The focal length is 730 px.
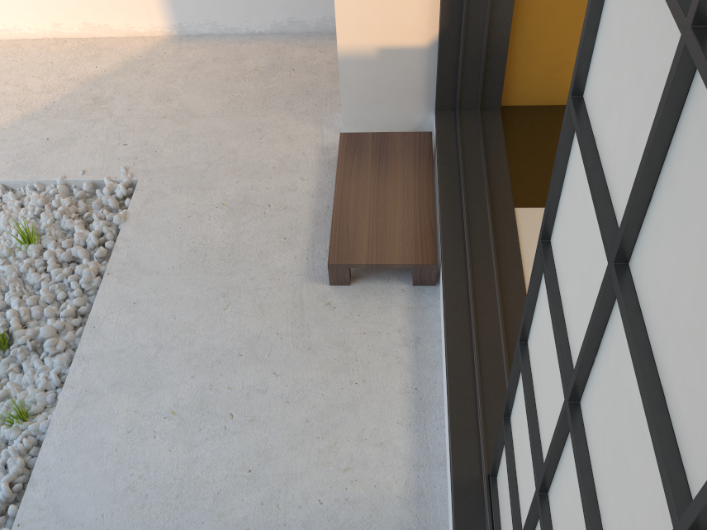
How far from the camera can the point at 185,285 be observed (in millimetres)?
2445

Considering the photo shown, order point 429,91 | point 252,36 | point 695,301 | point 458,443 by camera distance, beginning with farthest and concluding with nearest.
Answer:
point 252,36 → point 429,91 → point 458,443 → point 695,301

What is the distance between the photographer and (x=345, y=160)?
2.71 metres

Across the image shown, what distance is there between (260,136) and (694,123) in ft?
8.27

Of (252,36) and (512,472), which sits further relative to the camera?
(252,36)

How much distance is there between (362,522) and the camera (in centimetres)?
183

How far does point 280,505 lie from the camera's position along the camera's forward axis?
1.87 metres

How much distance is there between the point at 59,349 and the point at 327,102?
1.53 meters

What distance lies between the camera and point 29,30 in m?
3.63

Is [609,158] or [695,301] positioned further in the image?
[609,158]

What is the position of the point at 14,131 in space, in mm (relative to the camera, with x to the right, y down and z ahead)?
(-1430, -560, 3115)

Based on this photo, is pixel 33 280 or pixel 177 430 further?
pixel 33 280

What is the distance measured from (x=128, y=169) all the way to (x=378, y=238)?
3.67 feet

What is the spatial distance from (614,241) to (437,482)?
126cm

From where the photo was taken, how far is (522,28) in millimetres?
2630

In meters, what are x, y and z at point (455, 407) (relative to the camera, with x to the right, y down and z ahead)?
(0.27, 0.38, 1.90)

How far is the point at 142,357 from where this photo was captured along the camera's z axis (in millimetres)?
2237

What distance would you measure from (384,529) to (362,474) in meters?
0.17

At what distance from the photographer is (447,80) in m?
2.75

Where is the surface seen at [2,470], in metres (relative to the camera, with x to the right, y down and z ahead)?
(-0.99, 0.58, 2.01)

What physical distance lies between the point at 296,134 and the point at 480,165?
2.67ft

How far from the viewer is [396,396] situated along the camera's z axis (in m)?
2.09

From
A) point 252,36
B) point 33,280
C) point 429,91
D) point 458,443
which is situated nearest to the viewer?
point 458,443
